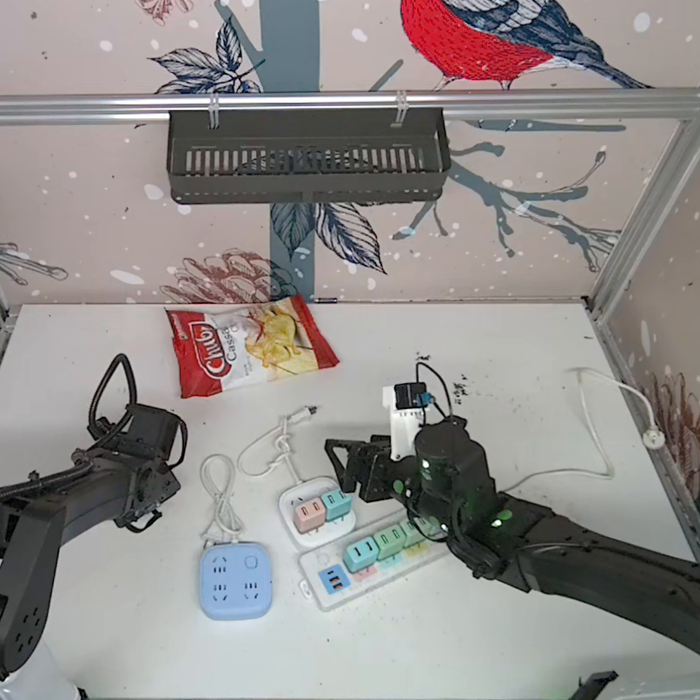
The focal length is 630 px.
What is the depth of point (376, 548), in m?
0.844
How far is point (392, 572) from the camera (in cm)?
86.9
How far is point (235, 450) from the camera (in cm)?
103.2
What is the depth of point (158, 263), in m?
1.211
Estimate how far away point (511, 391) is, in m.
1.104
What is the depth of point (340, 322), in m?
1.218
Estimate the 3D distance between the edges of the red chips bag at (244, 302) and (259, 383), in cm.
16.2
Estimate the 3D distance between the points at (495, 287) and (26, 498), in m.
1.018
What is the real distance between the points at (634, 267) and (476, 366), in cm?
34.9
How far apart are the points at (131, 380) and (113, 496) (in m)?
0.197
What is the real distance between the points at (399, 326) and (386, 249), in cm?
14.8
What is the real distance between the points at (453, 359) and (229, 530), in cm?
52.3
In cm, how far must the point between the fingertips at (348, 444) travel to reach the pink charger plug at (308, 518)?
12.2
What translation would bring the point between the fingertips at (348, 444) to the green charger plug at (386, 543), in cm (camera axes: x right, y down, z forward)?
5.2, 13.4, 0.3
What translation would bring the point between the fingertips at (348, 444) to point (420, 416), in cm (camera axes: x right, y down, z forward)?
7.0, -4.7, -10.8
